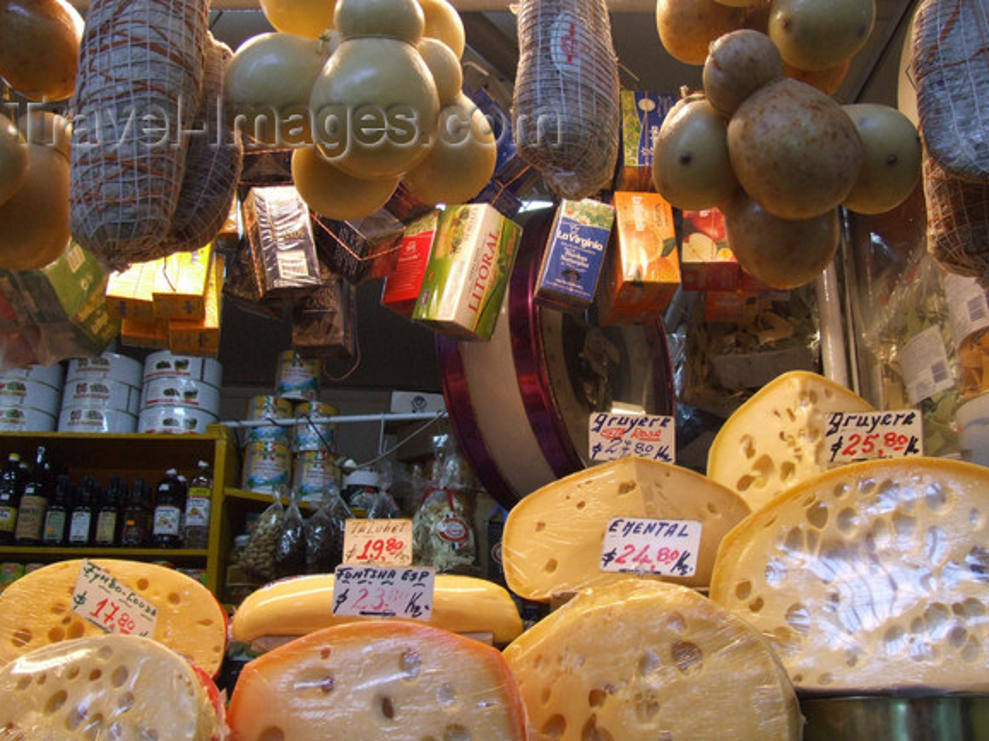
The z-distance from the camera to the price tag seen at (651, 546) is 122.1 cm.
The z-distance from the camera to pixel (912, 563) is 104.3 cm.
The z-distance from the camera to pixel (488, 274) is 173.1 cm.
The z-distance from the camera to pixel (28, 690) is 101.1 cm.
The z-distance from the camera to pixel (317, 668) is 99.4 cm.
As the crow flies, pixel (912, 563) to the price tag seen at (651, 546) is 26.5 cm.
